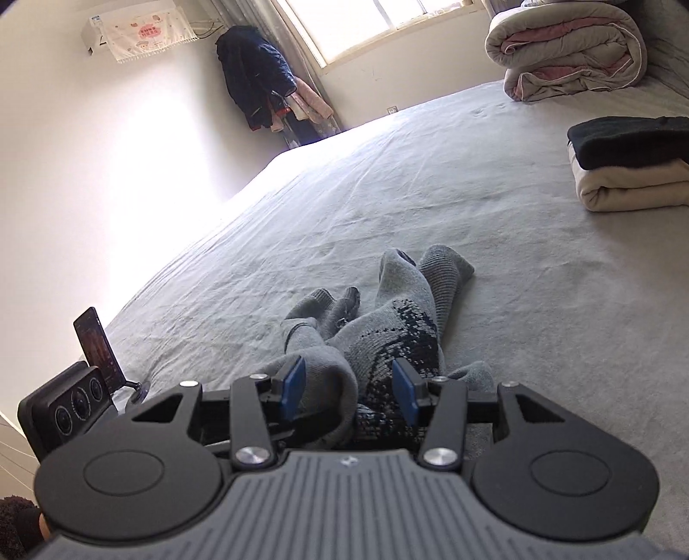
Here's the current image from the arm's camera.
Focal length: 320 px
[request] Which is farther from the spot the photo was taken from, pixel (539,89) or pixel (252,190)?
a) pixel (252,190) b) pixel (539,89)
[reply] a
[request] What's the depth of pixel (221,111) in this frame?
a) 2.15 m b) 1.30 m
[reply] a
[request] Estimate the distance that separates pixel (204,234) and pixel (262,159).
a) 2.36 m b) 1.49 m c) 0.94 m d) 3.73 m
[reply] b
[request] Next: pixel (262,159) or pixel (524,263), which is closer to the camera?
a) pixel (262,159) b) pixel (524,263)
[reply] b
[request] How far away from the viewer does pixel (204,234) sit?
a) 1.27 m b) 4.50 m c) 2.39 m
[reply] a
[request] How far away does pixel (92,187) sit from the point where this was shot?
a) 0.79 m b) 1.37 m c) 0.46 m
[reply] b
